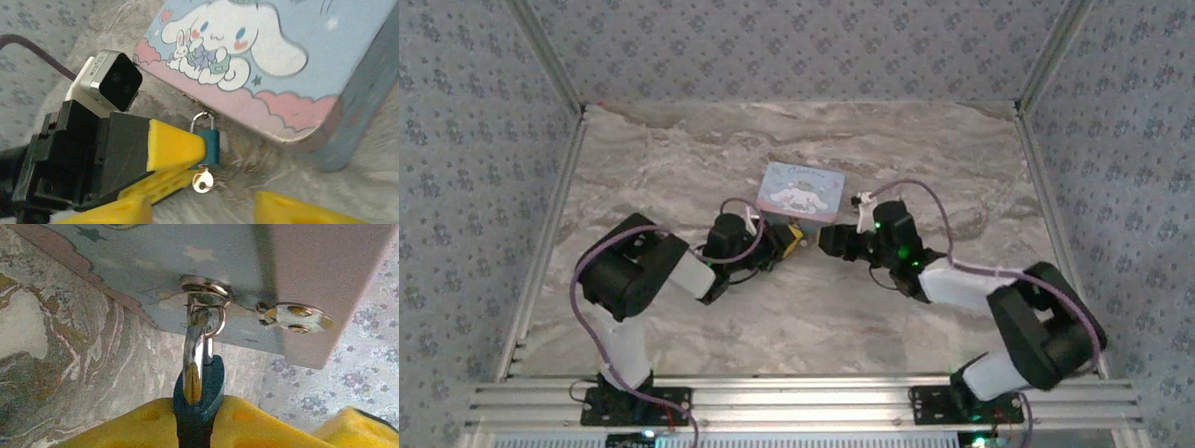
Question: Lateral offset, tool tip to the padlock at (198, 386)? Report lengths in centimetres.
Answer: 0.1 cm right

Question: vertical gripper-frame offset to the padlock at (198, 386)? Report lengths in centimetres.
Answer: 1.6 cm up

